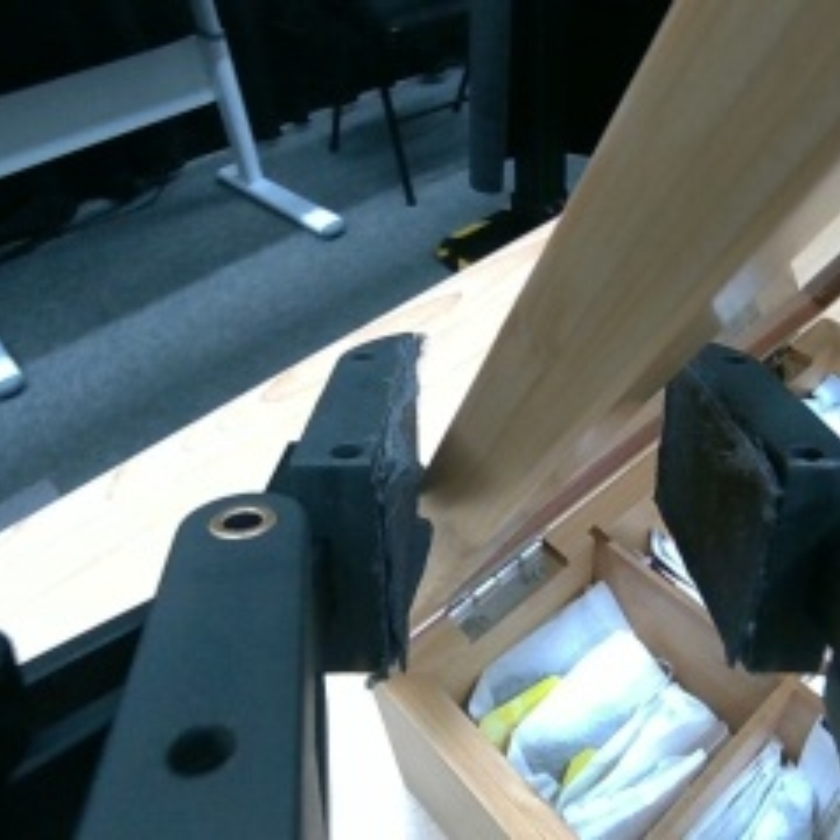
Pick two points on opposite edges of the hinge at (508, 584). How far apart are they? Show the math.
Physical span: about 3.6 cm
Endpoints: (460, 625), (549, 551)
Apparent span = sqrt((549 - 460)^2 + (625 - 551)^2) = 116 px
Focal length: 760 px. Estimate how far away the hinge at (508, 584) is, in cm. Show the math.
Depth = focal length * physical span / apparent span = 760 * 3.6 / 116 = 23.6 cm
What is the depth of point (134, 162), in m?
2.030
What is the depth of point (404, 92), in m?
2.428
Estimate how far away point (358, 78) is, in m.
2.263
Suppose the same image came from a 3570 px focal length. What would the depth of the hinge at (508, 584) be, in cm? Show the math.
Depth = focal length * physical span / apparent span = 3570 * 3.6 / 116 = 110.8 cm
